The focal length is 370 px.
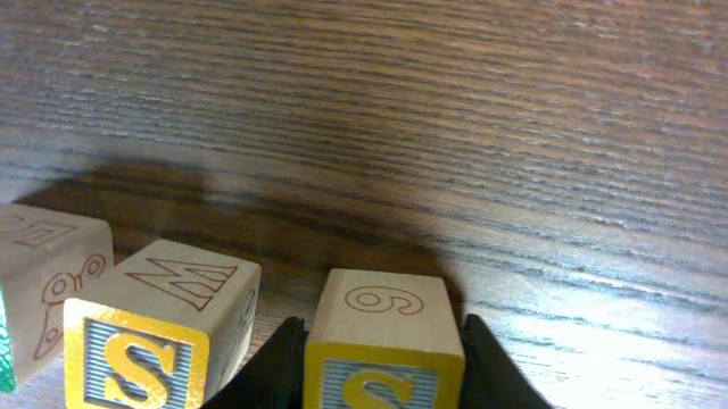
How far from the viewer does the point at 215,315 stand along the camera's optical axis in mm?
77

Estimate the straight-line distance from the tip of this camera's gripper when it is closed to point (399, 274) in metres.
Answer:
0.02

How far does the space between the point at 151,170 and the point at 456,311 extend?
3.50 inches

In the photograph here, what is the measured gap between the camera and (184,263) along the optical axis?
9.1 cm

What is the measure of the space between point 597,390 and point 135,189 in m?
0.14

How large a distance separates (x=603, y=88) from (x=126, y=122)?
0.11m

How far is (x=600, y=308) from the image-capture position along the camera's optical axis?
9.7 centimetres

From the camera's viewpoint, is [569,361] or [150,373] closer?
[150,373]

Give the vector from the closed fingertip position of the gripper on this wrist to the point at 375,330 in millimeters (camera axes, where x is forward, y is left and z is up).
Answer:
(-20, -3, 9)

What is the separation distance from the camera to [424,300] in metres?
0.09

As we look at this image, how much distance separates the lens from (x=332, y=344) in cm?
7.1

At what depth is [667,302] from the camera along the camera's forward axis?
9.5 cm

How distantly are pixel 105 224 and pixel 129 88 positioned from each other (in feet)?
0.12

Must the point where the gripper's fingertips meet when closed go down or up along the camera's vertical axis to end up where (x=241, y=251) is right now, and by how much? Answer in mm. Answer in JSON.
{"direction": "up", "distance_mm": 22}

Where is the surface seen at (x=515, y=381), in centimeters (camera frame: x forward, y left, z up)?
(6.5, -2.7, -3.1)

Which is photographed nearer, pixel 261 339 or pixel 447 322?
pixel 447 322

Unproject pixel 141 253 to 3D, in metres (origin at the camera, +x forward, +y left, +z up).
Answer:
(0.091, 0.054, -0.013)

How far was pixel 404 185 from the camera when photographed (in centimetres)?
9.2

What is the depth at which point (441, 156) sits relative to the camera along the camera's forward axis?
89mm

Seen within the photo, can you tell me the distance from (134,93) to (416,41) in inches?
2.72

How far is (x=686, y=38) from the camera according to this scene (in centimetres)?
7.9

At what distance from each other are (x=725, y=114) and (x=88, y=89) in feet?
0.49

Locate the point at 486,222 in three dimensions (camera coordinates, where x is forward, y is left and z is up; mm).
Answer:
(93, -32, -5)

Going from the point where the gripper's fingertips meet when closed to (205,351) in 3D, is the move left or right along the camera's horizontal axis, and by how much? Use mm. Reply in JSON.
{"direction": "left", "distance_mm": 31}
